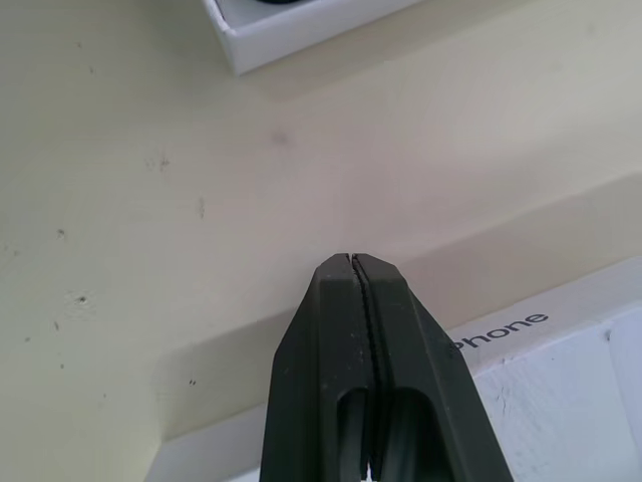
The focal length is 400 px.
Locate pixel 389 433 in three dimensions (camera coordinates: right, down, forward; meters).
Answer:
(0.011, 0.030, 0.060)

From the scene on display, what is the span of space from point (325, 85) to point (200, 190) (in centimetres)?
4.2

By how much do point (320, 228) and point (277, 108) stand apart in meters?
0.033

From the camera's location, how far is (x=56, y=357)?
0.102 metres

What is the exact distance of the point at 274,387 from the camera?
6.4 centimetres

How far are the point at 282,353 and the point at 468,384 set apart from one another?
3.1 centimetres

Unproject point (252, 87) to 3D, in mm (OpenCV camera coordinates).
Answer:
(-16, -39, 100)

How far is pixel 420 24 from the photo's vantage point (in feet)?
0.342

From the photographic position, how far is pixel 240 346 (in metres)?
0.105

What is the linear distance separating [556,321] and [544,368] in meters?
0.012

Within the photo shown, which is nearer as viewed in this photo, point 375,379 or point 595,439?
point 375,379

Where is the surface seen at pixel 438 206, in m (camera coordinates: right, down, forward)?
(0.034, -0.010, 0.109)

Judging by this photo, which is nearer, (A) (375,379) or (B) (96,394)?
(A) (375,379)

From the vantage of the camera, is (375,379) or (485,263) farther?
(485,263)

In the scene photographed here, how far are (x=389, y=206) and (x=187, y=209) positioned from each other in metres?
0.053

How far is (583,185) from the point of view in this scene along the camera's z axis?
115 millimetres

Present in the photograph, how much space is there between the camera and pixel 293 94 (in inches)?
4.02

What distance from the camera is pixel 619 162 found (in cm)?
11.6

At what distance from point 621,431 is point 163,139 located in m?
0.136

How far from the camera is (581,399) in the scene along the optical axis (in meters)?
0.092

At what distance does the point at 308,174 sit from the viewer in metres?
0.104
